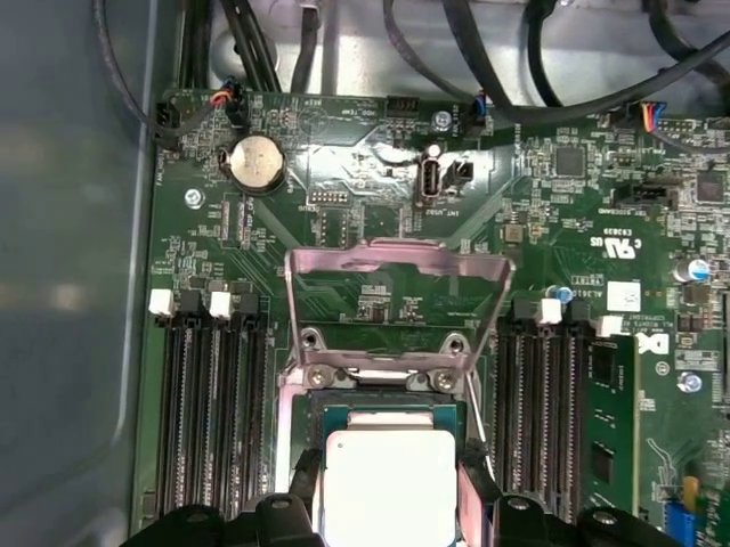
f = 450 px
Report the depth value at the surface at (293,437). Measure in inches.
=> 6.6 inches.
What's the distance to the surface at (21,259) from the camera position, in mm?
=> 110 millimetres.
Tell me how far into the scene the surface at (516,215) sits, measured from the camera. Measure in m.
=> 0.178 metres.
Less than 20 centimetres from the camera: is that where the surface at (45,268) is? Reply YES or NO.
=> YES.
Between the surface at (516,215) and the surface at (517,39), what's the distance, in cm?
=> 8.3 centimetres.
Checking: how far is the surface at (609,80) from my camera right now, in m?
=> 0.196 metres.
